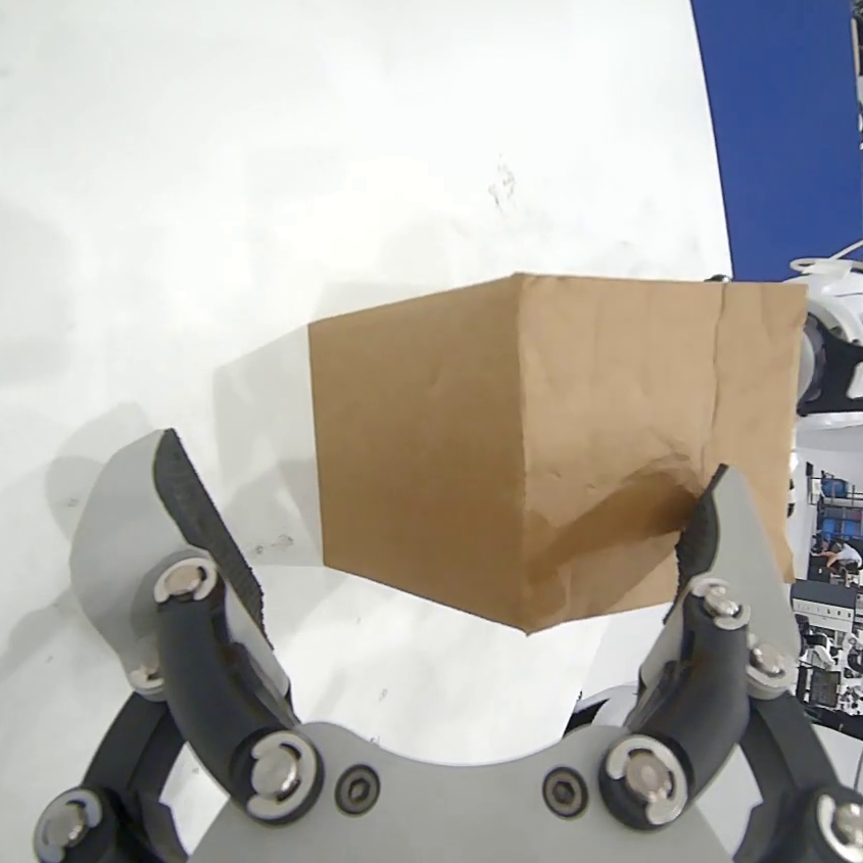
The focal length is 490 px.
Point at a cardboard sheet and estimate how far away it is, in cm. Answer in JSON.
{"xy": [520, 443], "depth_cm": 10.3}
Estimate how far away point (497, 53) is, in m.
0.22
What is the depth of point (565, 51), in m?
0.27
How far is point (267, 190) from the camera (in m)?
0.14
